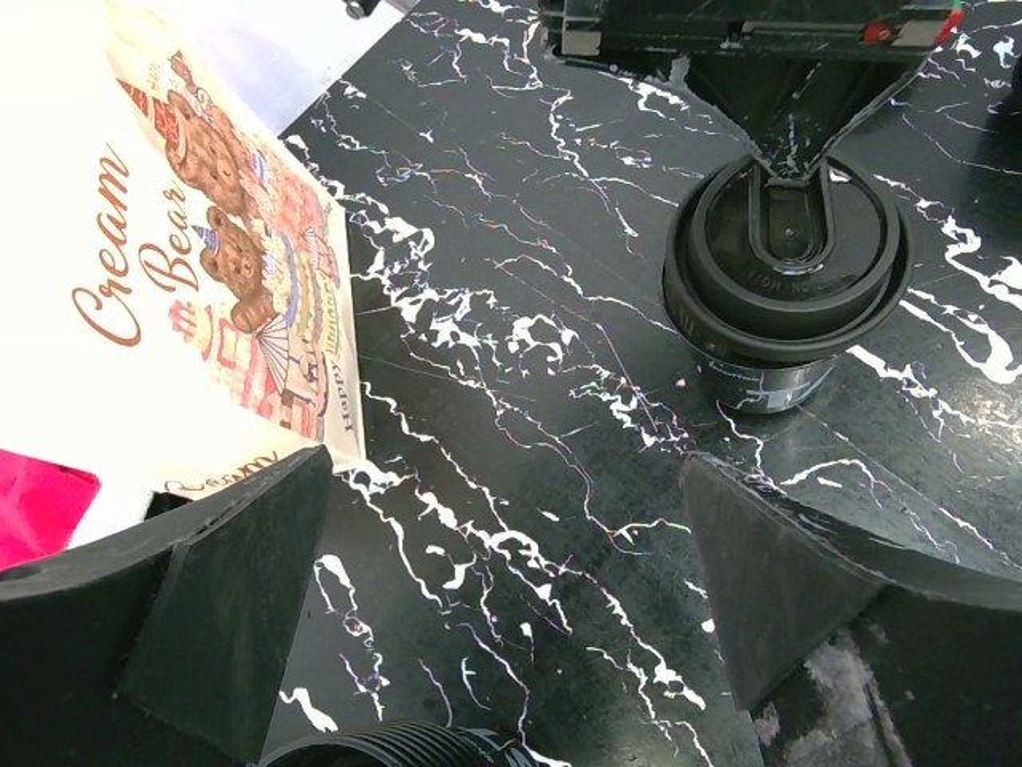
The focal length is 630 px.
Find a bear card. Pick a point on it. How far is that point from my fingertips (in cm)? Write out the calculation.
Where the fingertips would meet: at (505, 470), depth ≈ 14.9 cm
Bear card: at (179, 336), depth ≈ 26.3 cm
Forward = object depth - fingertip depth = 26.3 - 14.9 = 11.4 cm
Right of the fingertips ≈ -14.0 cm
Down from the fingertips ≈ -4.2 cm
Distance = √(forward² + right² + down²) = √(11.4² + (-14.0)² + (-4.2)²) = 18.5 cm
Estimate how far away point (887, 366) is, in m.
0.314
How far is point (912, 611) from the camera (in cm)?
6.6
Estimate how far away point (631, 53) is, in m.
0.167
